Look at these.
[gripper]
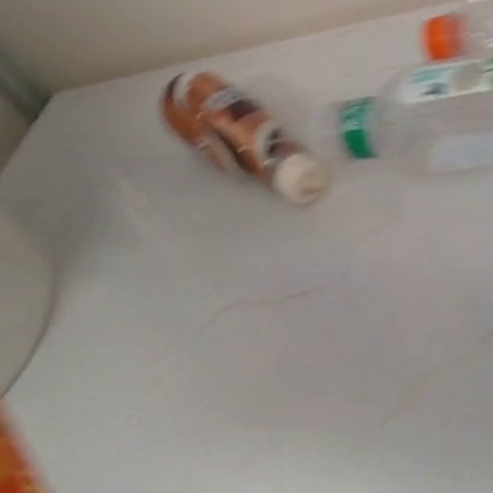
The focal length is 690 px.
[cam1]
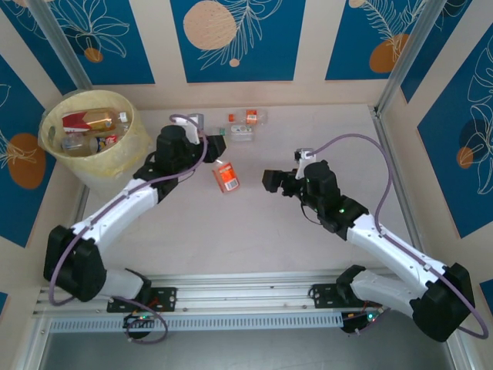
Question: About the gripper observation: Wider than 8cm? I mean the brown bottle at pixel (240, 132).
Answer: no

